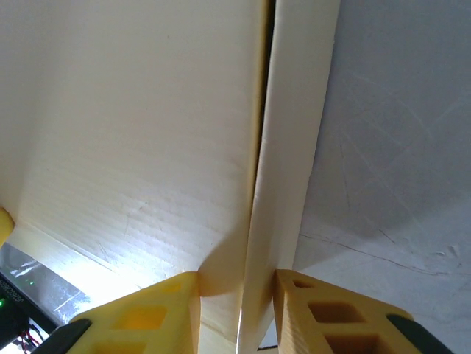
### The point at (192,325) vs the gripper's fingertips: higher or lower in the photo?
lower

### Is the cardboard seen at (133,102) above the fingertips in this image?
yes

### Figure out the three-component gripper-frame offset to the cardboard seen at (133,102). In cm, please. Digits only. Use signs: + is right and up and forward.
[-3.6, +5.1, +3.4]

